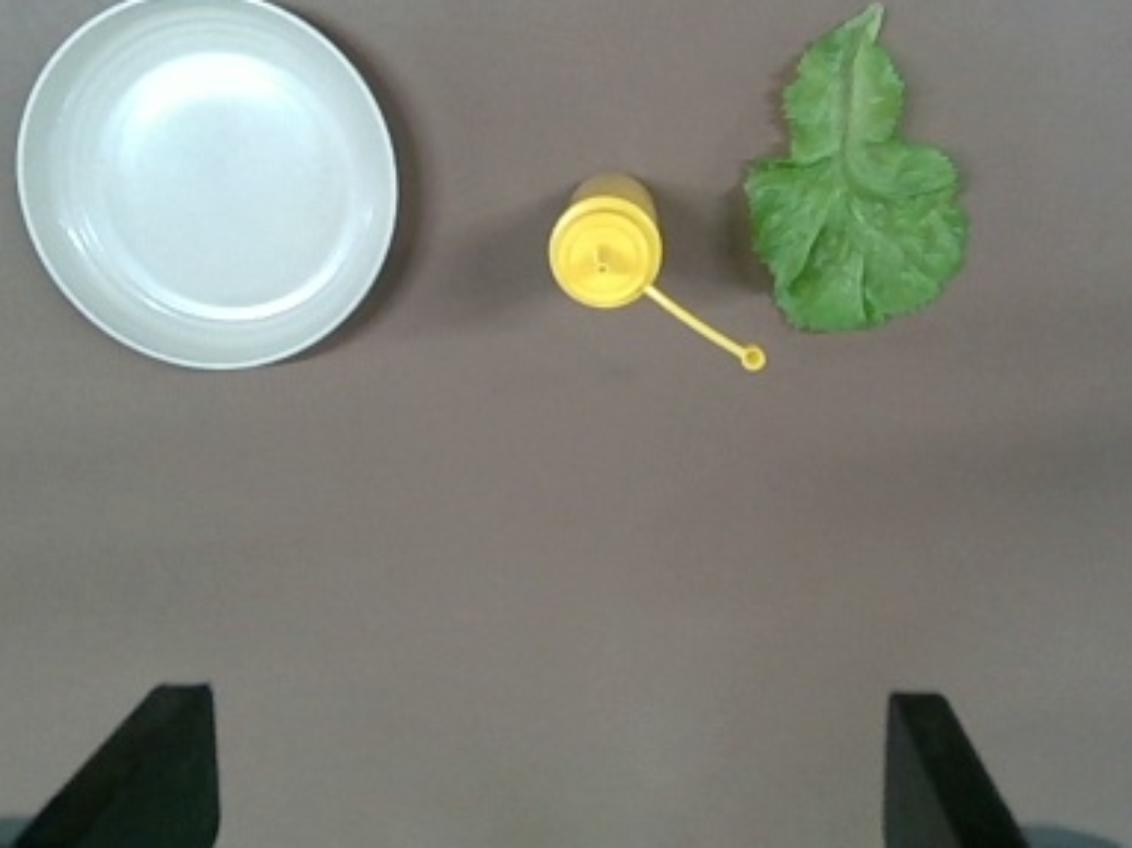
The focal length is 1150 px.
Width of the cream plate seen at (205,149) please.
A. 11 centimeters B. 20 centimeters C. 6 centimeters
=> B
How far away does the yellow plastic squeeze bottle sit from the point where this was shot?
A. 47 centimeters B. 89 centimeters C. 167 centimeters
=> A
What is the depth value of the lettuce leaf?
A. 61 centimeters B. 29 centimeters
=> A
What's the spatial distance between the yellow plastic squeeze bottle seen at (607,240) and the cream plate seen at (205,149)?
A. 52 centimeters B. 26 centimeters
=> B
